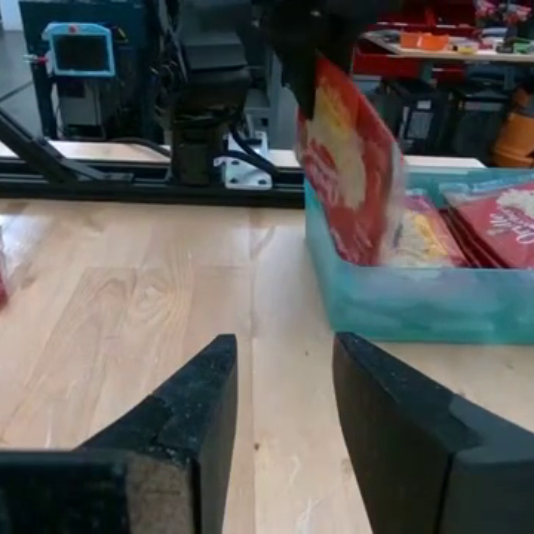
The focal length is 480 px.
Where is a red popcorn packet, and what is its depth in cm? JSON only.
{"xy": [347, 150], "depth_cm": 31.9}
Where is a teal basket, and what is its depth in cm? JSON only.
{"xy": [509, 306], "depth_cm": 31.8}
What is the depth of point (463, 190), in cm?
45.8
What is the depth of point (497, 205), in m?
0.423
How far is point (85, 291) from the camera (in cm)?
37.8
